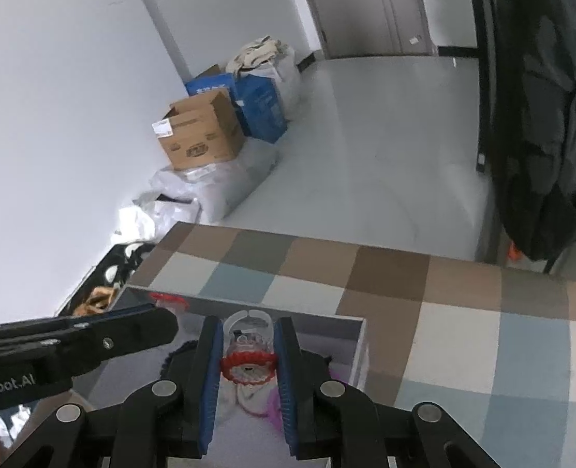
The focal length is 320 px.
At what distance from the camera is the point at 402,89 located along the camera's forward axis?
60.70 inches

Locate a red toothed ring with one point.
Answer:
(249, 362)

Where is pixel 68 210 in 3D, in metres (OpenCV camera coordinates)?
(-0.720, -0.083, 0.871)

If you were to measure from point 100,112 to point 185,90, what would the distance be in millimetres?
420

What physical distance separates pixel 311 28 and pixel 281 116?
1.261m

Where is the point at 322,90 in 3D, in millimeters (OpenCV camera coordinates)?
(219, -845, 1757)

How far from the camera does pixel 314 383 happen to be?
0.082m

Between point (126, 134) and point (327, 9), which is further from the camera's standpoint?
point (327, 9)

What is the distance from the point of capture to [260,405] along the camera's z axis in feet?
0.634

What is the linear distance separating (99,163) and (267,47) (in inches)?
33.32

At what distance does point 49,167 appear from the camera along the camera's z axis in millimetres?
788

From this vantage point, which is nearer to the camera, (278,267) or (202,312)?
(202,312)

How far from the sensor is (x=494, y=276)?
0.707ft

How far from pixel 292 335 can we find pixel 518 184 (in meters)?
0.390

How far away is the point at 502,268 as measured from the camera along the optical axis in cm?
21.8

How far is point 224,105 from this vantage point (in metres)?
1.059

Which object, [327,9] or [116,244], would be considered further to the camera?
[327,9]

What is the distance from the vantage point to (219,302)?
194 mm
